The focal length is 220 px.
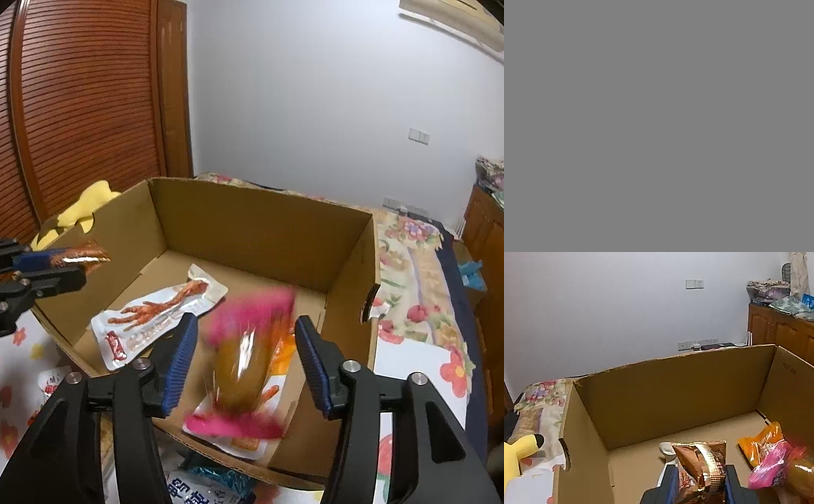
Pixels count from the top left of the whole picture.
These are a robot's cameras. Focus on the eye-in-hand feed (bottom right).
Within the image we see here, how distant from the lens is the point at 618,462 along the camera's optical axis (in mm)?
286

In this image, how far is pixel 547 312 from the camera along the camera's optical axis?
1659 mm

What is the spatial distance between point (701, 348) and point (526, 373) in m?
1.749

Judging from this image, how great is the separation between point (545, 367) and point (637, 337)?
92.2cm

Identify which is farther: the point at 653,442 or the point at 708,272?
the point at 708,272

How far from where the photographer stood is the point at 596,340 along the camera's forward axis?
188.6cm

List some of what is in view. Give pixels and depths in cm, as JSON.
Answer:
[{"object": "orange packet", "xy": [761, 444], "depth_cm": 26.4}, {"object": "cardboard box", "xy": [668, 393], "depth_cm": 29.6}, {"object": "brown foil snack packet", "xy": [700, 481], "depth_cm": 9.8}]

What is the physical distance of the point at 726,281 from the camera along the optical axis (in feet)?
6.140

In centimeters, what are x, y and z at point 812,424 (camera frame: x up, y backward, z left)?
(-5.6, -23.0, -20.3)

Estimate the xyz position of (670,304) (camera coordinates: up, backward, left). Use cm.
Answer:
(66.8, -189.4, -8.4)

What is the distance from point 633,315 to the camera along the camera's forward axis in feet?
6.125

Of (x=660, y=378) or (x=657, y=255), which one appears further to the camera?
(x=657, y=255)

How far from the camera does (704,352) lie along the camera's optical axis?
0.284 m

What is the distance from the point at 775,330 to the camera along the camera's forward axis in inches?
66.32

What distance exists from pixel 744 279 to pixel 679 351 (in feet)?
3.269

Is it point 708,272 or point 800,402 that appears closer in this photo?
point 800,402

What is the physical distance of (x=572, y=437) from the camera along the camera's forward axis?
0.623ft

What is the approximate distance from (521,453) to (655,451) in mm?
493
